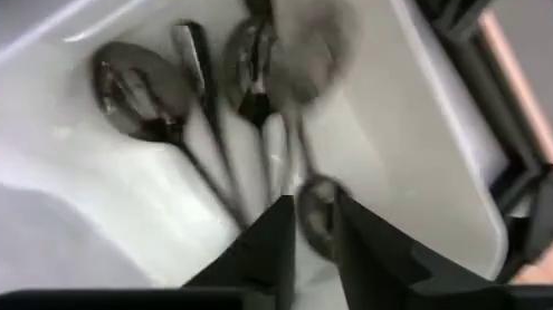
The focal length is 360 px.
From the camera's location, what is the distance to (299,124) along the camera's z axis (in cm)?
21.1

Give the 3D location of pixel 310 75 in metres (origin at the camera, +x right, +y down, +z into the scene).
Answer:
(0.019, -0.045, 0.207)

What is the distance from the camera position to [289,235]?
3.18 inches

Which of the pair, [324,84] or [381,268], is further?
[324,84]

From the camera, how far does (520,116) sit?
0.839 ft

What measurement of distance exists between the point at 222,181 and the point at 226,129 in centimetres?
2.9

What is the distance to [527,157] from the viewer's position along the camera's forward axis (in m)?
0.264

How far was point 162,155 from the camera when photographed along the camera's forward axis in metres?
0.198

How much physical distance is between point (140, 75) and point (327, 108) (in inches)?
4.06

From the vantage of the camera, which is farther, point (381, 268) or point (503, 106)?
point (503, 106)

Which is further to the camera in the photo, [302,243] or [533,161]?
[533,161]

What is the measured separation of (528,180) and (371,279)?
0.257 meters

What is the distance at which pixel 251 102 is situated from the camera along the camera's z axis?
201 millimetres

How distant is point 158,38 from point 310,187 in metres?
0.115

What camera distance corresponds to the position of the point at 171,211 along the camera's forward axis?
0.208 m

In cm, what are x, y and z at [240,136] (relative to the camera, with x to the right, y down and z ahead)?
(-2.0, -1.0, 20.5)

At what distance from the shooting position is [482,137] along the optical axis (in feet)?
0.839
